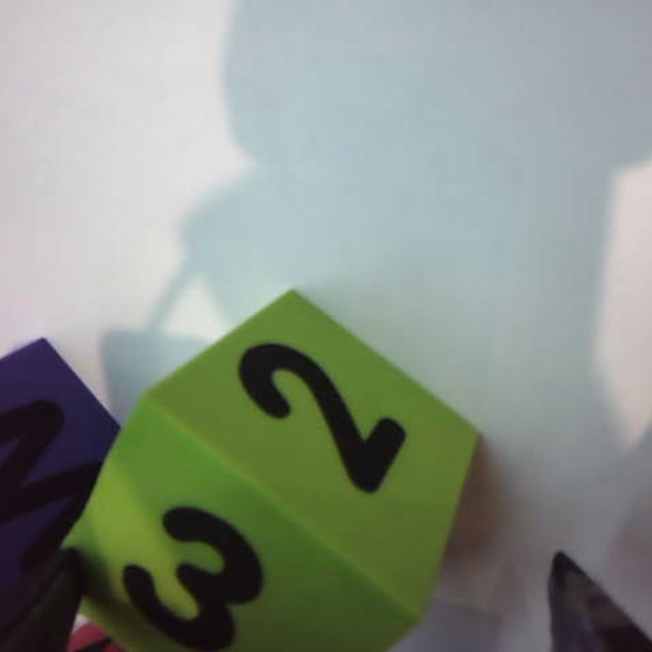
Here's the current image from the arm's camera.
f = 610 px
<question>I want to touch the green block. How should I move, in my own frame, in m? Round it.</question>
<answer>Approximately 0.00 metres left, 0.02 metres up and 0.01 metres back.</answer>
